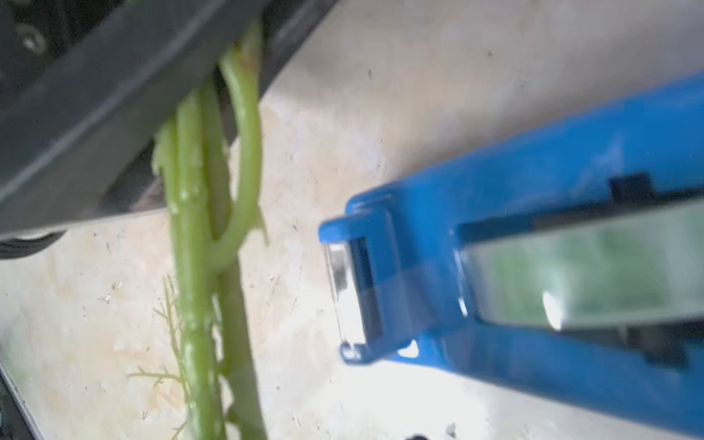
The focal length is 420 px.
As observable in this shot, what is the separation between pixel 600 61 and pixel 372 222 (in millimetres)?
70

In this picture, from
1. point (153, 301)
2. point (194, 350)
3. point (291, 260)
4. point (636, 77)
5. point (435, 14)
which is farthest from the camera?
point (153, 301)

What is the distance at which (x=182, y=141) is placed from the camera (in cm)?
6.8

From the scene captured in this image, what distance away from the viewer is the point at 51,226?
0.242ft

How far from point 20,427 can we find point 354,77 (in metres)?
0.468

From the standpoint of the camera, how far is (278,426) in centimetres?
19.7

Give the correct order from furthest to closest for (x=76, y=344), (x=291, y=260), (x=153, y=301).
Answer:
(x=76, y=344), (x=153, y=301), (x=291, y=260)

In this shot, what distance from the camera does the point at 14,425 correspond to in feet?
1.294

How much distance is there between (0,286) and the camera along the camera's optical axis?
411mm

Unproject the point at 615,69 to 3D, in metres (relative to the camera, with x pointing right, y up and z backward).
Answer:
(0.065, 0.035, -0.110)

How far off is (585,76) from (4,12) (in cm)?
12.7

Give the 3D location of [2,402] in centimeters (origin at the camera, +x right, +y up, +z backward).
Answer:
(-35.6, -17.3, -40.7)

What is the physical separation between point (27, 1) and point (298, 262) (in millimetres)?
129

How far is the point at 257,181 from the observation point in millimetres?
70

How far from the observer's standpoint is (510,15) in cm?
12.1

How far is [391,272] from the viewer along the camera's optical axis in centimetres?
12.1

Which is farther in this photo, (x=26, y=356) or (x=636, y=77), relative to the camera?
(x=26, y=356)

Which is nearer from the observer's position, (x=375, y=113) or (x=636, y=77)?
(x=636, y=77)

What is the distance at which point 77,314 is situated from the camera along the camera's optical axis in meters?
0.312

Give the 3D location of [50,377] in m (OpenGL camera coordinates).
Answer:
(-0.267, -0.129, -0.357)

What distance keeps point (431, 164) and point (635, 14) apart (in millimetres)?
62

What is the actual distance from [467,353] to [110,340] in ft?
0.871
